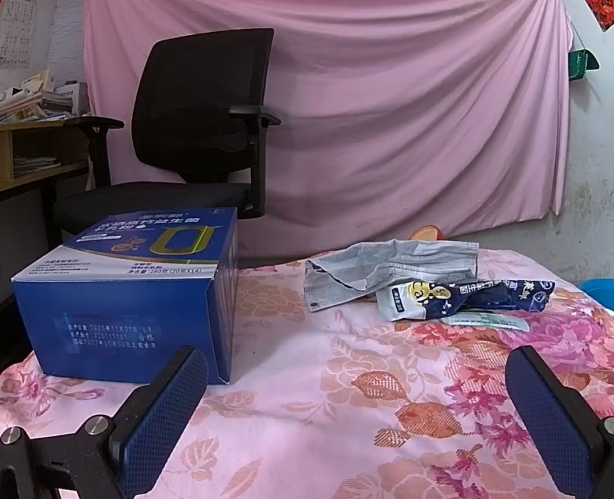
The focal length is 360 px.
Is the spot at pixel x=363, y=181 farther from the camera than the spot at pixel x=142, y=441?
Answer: yes
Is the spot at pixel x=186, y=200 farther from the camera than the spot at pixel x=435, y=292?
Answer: yes
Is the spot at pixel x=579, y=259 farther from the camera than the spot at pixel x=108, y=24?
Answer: yes
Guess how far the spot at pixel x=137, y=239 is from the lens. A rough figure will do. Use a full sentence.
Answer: Relative to the camera, the spot at pixel x=137, y=239 sits at a depth of 10 in.
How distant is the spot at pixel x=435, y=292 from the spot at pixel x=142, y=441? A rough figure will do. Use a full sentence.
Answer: Measured point to point, the spot at pixel x=142, y=441 and the spot at pixel x=435, y=292 are 11 in apart.
